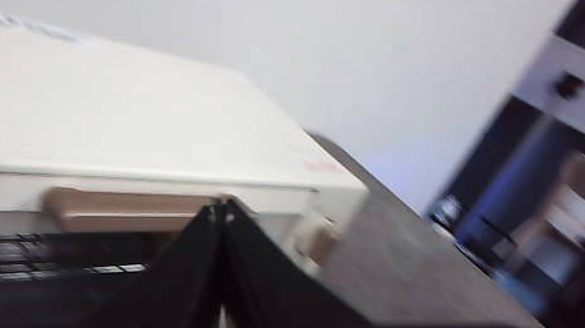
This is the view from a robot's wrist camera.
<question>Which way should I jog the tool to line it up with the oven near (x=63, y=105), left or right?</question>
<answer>left</answer>
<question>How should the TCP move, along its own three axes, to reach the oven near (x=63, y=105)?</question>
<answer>left 97 mm / down 51 mm / forward 218 mm</answer>
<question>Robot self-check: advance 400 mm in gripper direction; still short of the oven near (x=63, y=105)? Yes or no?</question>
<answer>no</answer>
